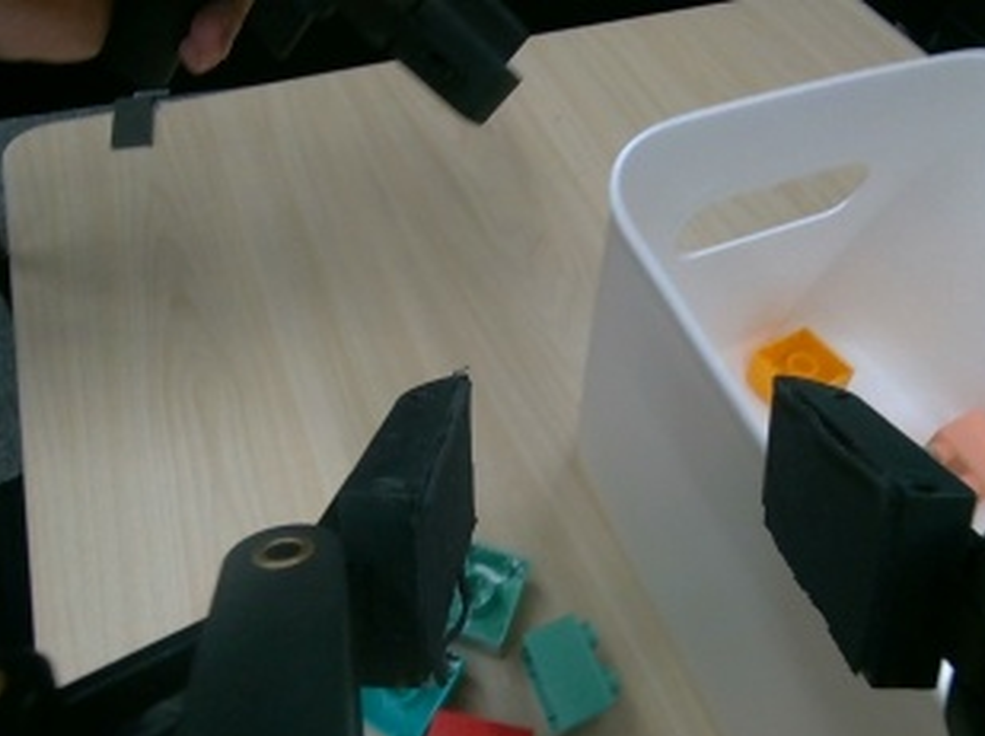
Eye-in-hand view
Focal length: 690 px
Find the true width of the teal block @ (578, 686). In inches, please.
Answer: 0.8 in.
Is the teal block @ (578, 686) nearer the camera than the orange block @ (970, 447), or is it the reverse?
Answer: The teal block.
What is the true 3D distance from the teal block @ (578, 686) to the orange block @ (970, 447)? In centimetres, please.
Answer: 18.3 cm.
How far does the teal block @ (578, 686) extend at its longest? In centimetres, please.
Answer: 3.2 cm.
